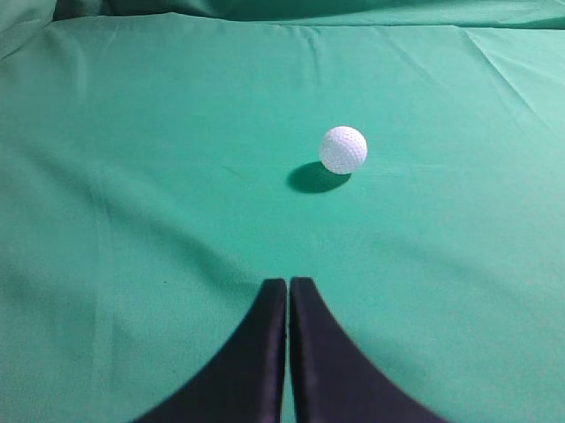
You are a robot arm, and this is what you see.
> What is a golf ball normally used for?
It is hit with a club in the game of golf.
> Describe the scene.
A white dimpled ball sits alone on a green cloth-like surface, casting a dark shadow to its lower left. The dark, narrow tips of what looks like a gripper reach in from the bottom edge. The green surface fills nearly all of the view and has a few soft folds.
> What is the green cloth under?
A white golf ball
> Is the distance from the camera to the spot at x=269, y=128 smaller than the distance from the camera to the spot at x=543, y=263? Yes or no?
no
